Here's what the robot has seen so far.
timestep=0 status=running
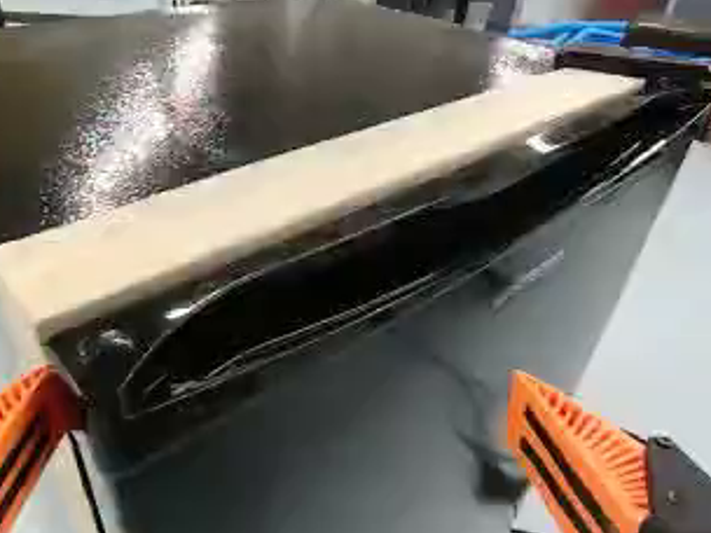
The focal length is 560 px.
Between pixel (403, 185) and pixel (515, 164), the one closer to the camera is pixel (403, 185).
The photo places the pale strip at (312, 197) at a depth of 229 mm.
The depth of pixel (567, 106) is 360 mm.
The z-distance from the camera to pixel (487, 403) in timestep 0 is 374 mm.
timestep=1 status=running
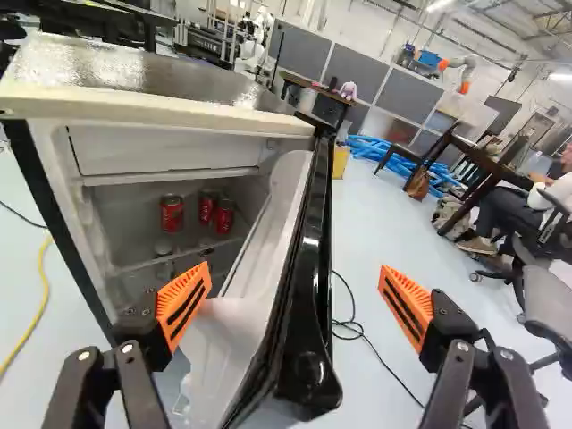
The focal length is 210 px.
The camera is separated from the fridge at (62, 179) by 239 mm.
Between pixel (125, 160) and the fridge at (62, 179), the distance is 124 mm.
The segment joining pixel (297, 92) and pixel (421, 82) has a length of 1797 mm.
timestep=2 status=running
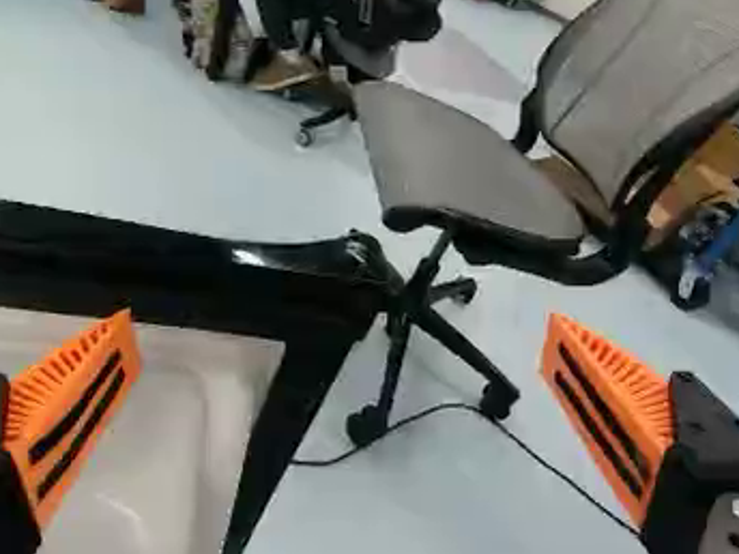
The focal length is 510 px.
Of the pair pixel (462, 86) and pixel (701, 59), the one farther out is pixel (462, 86).
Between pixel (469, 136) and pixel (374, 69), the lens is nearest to pixel (469, 136).
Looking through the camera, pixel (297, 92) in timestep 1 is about 3099 mm away.
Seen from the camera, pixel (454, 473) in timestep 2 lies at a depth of 1155 mm.
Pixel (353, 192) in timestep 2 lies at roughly 1842 mm from the camera.
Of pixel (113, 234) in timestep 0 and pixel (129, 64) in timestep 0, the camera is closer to pixel (113, 234) in timestep 0.
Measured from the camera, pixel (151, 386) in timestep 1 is 87 mm away.
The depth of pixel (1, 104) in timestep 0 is 286 mm.
